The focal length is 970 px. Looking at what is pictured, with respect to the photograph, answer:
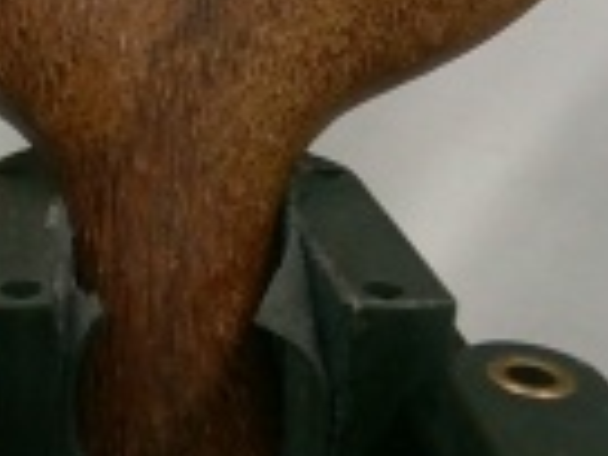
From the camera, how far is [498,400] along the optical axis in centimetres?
7.4

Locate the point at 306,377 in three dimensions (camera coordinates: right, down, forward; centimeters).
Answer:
(0.0, 1.2, 8.1)

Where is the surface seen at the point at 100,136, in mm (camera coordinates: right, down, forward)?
(-19, -8, 88)

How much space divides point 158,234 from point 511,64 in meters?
0.227

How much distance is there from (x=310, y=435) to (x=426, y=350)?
0.039 feet

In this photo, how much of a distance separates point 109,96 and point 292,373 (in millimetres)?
30

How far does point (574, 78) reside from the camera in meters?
0.295

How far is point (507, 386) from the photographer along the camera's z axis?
76 mm

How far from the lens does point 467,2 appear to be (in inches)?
3.61

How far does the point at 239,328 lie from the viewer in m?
0.088

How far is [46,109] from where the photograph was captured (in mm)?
88

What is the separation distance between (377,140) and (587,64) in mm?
69

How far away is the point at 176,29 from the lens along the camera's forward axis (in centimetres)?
8.7

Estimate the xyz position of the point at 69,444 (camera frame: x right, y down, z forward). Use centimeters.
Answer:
(-2.0, 1.8, 7.9)

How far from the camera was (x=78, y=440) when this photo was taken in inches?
3.23

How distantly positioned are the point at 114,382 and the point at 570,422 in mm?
37

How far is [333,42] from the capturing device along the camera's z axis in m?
0.090
